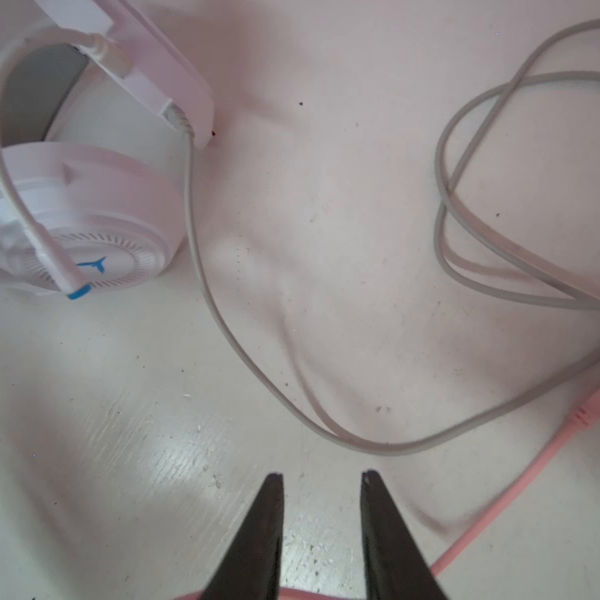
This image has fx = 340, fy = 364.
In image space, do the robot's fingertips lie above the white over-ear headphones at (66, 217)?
no
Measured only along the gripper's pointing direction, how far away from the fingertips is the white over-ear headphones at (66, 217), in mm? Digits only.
87
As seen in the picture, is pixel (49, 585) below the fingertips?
yes
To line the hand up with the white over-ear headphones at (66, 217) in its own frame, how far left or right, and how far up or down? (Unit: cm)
left 11.1 and up 5.0
